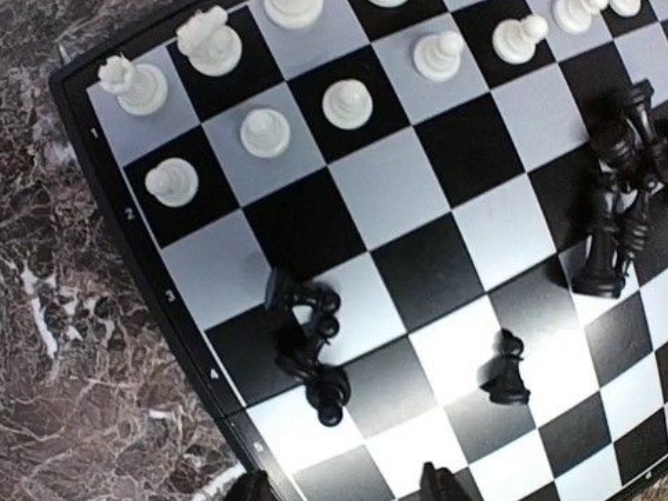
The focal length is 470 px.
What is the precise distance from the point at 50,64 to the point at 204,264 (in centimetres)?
10.8

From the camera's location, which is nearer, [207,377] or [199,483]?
[207,377]

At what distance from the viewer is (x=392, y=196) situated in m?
0.16

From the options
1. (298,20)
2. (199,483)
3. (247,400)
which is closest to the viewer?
(298,20)

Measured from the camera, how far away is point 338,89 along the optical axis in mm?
141

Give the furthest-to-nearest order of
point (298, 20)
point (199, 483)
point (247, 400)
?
point (199, 483) > point (247, 400) > point (298, 20)

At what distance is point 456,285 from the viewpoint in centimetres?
16.1

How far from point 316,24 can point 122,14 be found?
3.18 inches

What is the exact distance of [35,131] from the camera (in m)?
0.16

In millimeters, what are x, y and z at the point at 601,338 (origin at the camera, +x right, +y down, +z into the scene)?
(107, 36, 167)

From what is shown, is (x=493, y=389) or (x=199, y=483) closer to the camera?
(x=493, y=389)

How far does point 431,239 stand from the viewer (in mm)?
159

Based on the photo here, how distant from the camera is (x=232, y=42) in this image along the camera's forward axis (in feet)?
0.46

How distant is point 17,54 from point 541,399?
0.847ft

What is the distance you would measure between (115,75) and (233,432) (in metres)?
0.13

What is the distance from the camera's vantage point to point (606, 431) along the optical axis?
17.3 cm

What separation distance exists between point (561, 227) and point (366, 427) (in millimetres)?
103

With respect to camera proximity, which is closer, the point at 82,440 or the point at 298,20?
the point at 298,20

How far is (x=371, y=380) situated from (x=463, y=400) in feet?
0.12

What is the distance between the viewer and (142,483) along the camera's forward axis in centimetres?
18.3

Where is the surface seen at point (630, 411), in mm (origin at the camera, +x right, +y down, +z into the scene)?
(130, 72, 173)

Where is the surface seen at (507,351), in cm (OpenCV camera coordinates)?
(6.2, 3.6, 16.0)

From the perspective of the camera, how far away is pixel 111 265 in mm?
171
